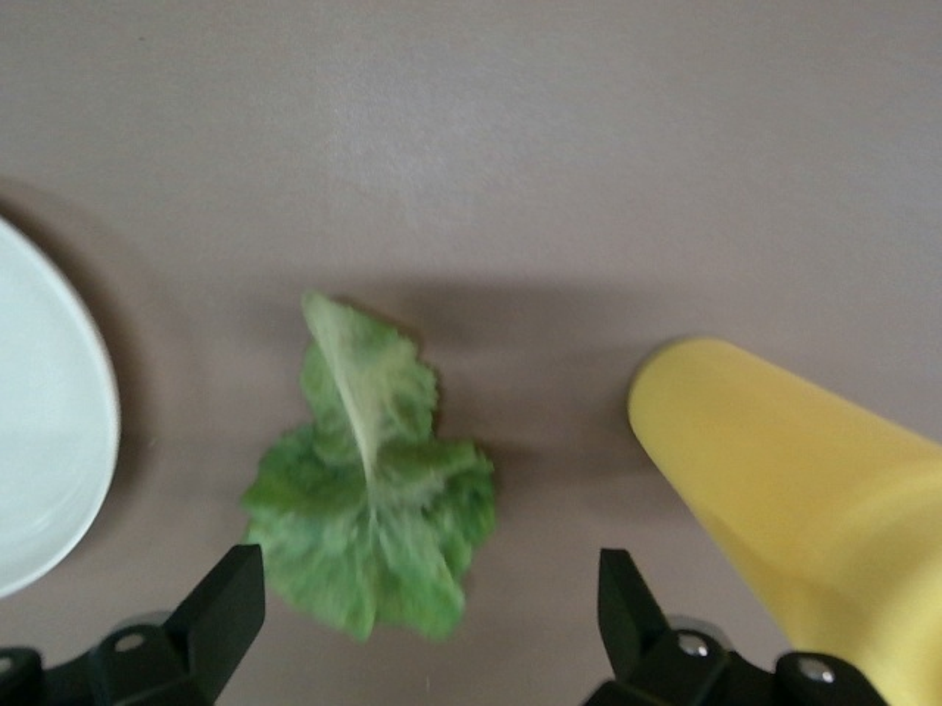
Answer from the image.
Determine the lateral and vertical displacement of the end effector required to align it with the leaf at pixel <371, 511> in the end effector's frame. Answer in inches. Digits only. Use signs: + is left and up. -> [+1.4, -0.9]
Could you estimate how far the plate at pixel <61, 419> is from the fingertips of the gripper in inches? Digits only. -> 8.1
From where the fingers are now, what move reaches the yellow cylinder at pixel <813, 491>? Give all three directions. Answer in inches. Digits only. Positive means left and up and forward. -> [-3.7, +1.1, -0.9]
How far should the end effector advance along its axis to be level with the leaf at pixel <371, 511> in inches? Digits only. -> 3.7
